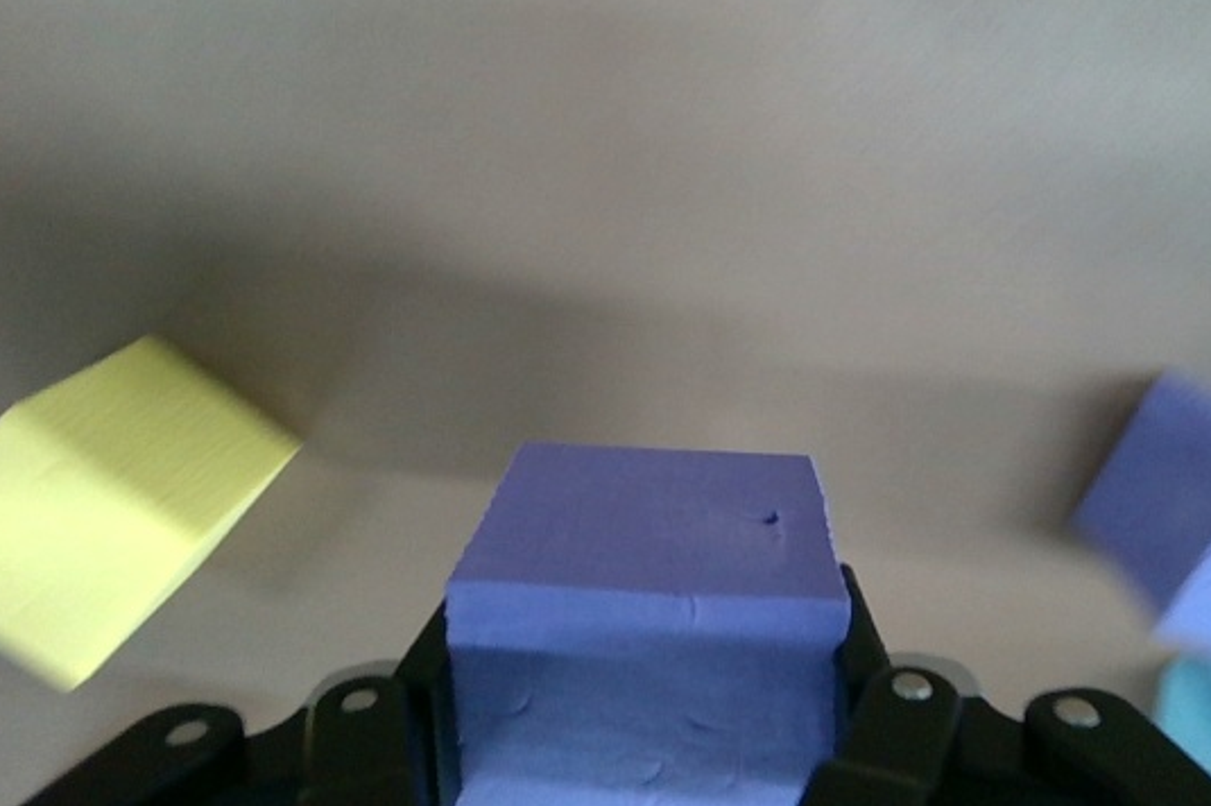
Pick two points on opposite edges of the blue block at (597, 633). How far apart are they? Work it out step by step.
True size ≈ 5.8 cm
Edges: (449, 633), (845, 633)
Apparent size = 845 − 449 = 396 px
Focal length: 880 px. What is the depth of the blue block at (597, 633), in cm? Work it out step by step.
Distance from the camera = focal length × true size ÷ apparent size = 880 × 5.8 ÷ 396 = 12.9 cm
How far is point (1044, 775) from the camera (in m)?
0.101
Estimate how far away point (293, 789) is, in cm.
10.2
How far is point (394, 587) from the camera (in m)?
0.306
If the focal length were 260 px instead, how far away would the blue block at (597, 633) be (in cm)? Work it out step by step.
Distance from the camera = focal length × true size ÷ apparent size = 260 × 5.8 ÷ 396 = 3.8 cm
